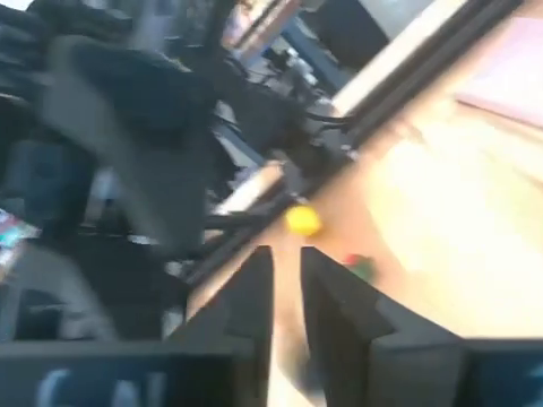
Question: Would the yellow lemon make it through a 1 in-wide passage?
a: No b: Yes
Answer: a

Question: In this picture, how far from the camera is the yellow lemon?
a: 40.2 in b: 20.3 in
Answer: b

